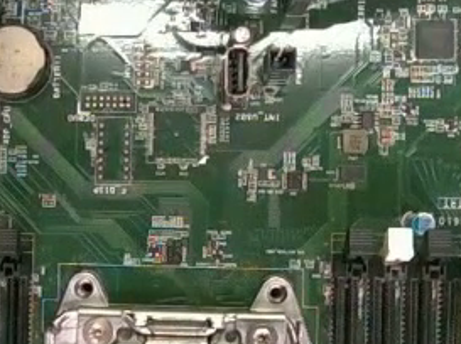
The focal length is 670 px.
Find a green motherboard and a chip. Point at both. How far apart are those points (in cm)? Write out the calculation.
Green motherboard: pixel (444, 166), depth: about 19.1 cm
Chip: pixel (436, 36), depth: about 19.2 cm
Offset across the image: about 3.8 cm
Depth offset = 19.2 - 19.1 = 0.1 cm
Total distance = sqrt(offset across the image^2 + depth offset^2) = sqrt(3.8^2 + 0.1^2) = 3.8 cm
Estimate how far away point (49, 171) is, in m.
0.20
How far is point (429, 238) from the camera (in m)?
0.17
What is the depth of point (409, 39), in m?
0.19
